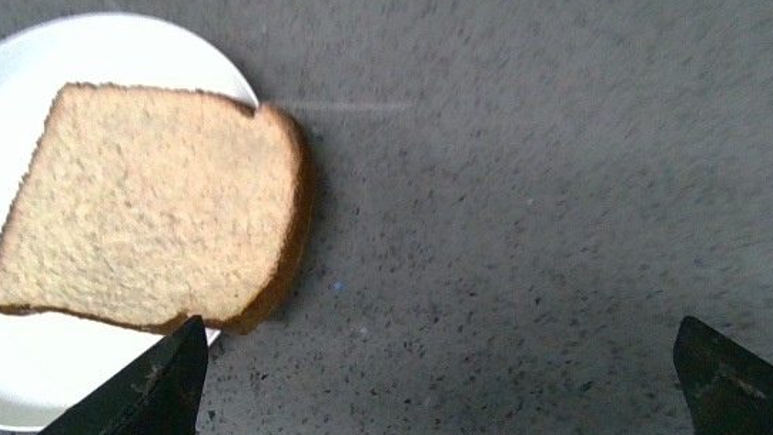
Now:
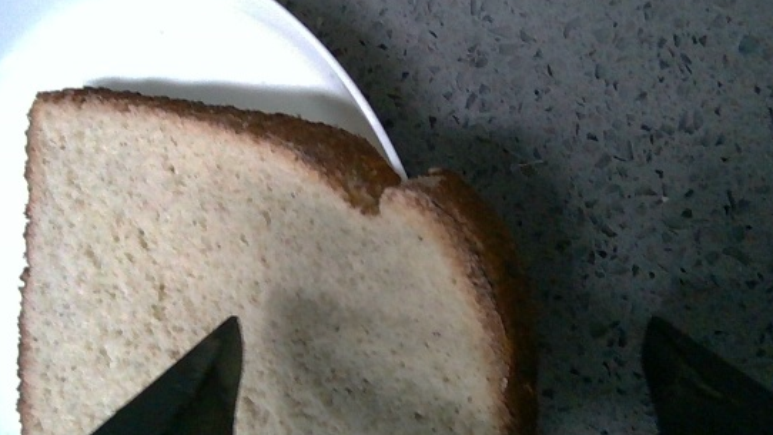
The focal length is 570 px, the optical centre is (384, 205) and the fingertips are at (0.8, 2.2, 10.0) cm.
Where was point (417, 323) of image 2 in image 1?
[264, 158]
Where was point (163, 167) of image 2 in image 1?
[141, 114]
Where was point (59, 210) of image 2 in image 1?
[61, 141]
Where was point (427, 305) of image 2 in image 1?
[269, 150]
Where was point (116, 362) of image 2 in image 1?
[82, 217]
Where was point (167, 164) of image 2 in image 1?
[145, 112]
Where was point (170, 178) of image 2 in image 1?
[145, 118]
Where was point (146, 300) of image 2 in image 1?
[114, 179]
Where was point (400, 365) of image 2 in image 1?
[253, 177]
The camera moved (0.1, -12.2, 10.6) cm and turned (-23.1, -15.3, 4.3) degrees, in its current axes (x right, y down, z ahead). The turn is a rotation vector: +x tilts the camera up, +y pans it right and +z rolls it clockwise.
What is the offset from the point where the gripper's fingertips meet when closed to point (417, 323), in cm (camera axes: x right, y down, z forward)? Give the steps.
Same point in image 1: (264, 158)
Lens distortion: small
With the camera's turn undone = (264, 158) rotated by (23.1, 15.3, -4.3) degrees = (402, -88)
Shift in y = -88 − 323 = -411 px
Pixels from centre = -88 − 205 = -293 px
Depth = (focal length × move down − pixels from centre × move ahead) / shift = (570 × (-12.2) − (-293) × 10.6) / (-411) = (-6954 − (-3105.8)) / (-411) = -3848.2 / (-411) = 9.4 cm
Right of the camera = (x − centre x) × depth / focal length = (417 − 384) × 9.4 / 570 = 0.5 cm
Down from the camera = (y − centre y) × depth / focal length = (323 − 205) × 9.4 / 570 = 1.9 cm
From the fingertips = (right, down, depth) − fingertips = (0.5, 1.9, 9.4) − (0.8, 2.2, 10.0) = (-0.3, -0.3, -0.6) cm
Between the fingers? yes
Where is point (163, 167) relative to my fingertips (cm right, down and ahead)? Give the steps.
Same point in image 1: (141, 114)
Lens distortion: small
With the camera's turn undone = (141, 114) rotated by (23.1, 15.3, -4.3) degrees = (270, -119)
Shift in y = -119 − 167 = -286 px
Pixels from centre = -119 − 205 = -324 px
Depth = (focal length × move down − pixels from centre × move ahead) / shift = (570 × (-12.2) − (-324) × 10.6) / (-286) = (-6954 − (-3434.4)) / (-286) = -3519.6 / (-286) = 12.3 cm
Right of the camera = (x − centre x) × depth / focal length = (163 − 384) × 12.3 / 570 = -4.8 cm
Down from the camera = (y − centre y) × depth / focal length = (167 − 205) × 12.3 / 570 = -0.8 cm
From the fingertips = (right, down, depth) − fingertips = (-4.8, -0.8, 12.3) − (0.8, 2.2, 10.0) = (-5.6, -3.0, 2.3) cm
Between the fingers? no
